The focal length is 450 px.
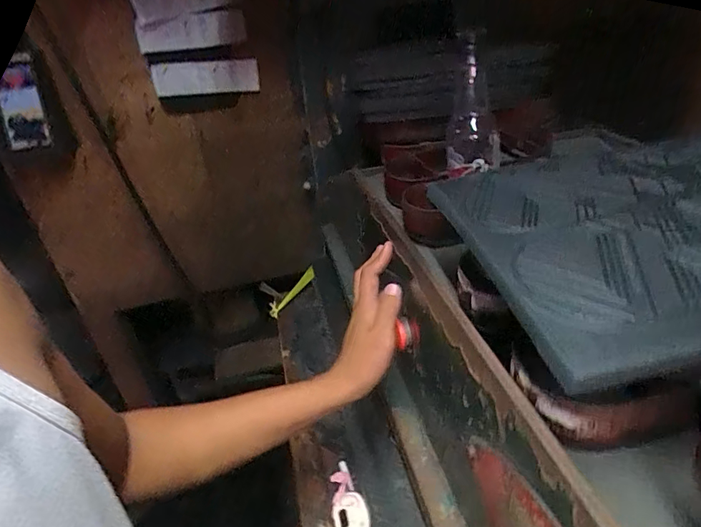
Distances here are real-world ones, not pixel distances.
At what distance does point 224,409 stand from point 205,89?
716mm

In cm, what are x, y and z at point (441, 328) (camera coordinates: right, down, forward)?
(7.9, 5.6, 38.6)

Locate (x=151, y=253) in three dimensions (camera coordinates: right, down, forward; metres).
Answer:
(-0.495, -0.024, 1.114)

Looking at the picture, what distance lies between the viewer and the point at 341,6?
0.631m

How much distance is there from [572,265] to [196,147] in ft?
3.002

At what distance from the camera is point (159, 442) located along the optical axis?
444 mm

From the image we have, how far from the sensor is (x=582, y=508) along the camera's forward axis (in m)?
0.221

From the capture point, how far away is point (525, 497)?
27.9 cm

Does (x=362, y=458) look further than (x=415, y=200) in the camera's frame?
Yes

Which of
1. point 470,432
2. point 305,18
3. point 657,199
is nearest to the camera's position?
point 657,199

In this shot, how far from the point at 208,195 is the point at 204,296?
299 millimetres

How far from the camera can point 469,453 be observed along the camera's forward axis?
35.9 cm

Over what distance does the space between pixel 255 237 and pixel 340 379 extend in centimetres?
78.0

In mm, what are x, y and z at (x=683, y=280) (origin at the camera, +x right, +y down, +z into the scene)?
(177, 9, 239)

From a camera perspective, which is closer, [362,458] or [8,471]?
[8,471]

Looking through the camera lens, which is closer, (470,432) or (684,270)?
(684,270)

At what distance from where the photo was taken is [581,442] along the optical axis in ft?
0.869

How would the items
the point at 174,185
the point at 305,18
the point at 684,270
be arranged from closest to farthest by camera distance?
the point at 684,270 → the point at 305,18 → the point at 174,185

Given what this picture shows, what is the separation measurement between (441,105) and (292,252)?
0.596 m

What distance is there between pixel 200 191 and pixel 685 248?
101.8 cm

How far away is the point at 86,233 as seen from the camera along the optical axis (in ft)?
3.425

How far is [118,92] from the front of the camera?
0.889 meters

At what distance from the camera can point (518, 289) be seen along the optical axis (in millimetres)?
256
